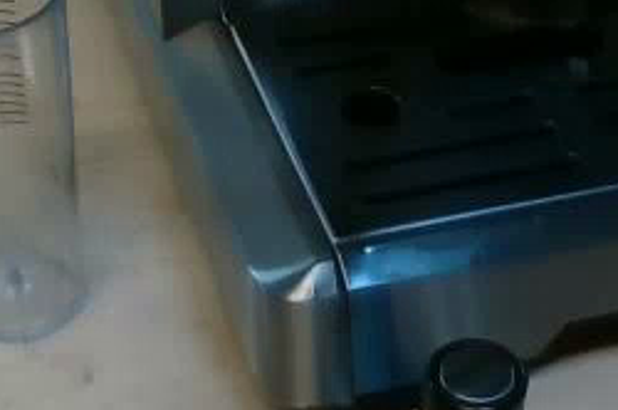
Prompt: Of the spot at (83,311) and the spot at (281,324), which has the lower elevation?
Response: the spot at (83,311)

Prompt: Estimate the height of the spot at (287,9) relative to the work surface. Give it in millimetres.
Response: 62 millimeters

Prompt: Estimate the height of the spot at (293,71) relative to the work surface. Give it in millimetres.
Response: 56 millimeters

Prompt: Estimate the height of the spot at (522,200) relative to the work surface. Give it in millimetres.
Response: 56 millimeters

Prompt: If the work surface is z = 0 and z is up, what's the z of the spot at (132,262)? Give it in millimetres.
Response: 0 millimeters

